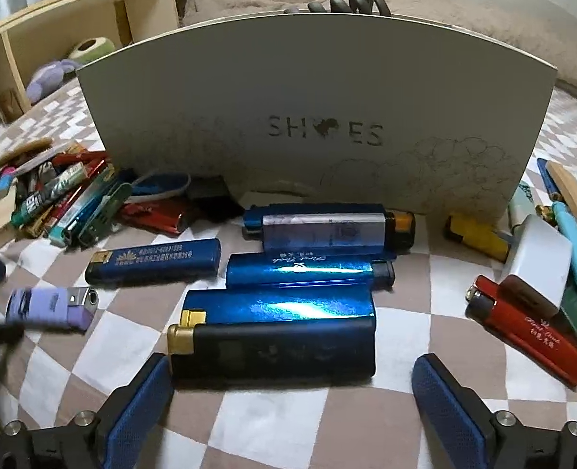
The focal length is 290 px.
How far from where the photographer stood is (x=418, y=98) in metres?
0.125

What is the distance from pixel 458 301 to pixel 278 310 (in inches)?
3.39

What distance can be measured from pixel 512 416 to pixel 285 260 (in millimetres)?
112

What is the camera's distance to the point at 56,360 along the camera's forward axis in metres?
0.106

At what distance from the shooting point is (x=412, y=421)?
0.278 feet

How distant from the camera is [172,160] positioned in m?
0.197

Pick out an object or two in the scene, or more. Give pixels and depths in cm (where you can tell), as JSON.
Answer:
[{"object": "beige cover", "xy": [435, 7]}, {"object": "gold cap", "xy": [182, 341], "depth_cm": 9.9}, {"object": "checked blanket", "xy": [292, 446], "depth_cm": 8.3}, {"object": "white shoe box", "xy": [316, 103], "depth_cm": 14.4}, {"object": "wooden shelf", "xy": [54, 36]}]

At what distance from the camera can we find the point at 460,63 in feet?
0.341

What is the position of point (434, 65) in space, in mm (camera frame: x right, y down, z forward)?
(67, -82, 110)

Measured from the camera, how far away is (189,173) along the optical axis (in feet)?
0.663

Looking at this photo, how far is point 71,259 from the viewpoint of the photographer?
0.518 feet

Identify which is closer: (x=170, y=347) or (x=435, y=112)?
(x=170, y=347)

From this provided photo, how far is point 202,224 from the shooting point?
0.559 ft

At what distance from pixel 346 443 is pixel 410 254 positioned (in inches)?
3.91

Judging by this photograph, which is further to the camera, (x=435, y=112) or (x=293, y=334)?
(x=435, y=112)

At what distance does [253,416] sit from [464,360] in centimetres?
9.0

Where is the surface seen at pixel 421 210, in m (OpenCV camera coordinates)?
(0.082, -0.017, 0.170)

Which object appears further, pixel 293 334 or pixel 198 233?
pixel 198 233
